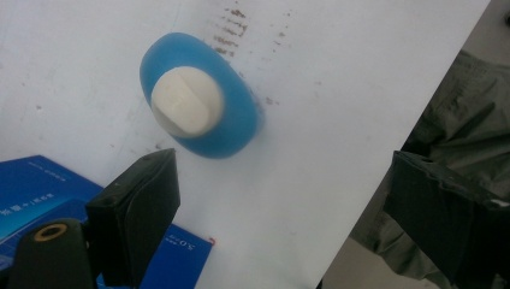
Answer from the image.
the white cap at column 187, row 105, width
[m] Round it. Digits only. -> 0.03
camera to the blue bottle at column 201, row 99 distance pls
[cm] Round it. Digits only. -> 11
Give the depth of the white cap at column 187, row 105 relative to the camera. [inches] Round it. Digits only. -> 4
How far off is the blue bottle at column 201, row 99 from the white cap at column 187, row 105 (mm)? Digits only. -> 7
